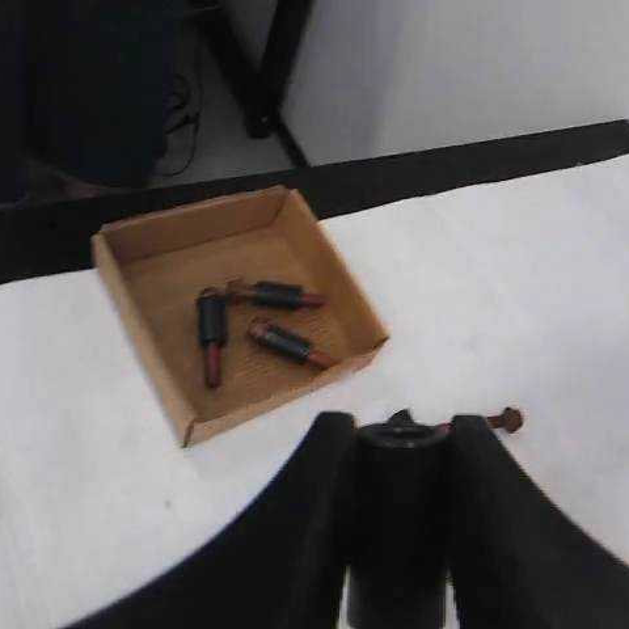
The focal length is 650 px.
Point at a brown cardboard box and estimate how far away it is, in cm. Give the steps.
Position in the image: (159, 258)
Endpoints: (196, 203), (289, 399)
Size in pixels = √((289 − 196)² + (399 − 203)²) = 217 px
Physical size ≈ 16.5 cm
Depth = focal length × physical size ÷ size in pixels = 650 × 16.5 ÷ 217 = 49.4 cm
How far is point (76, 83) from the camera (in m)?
1.00
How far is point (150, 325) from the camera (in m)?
0.47
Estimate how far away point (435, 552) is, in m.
0.10
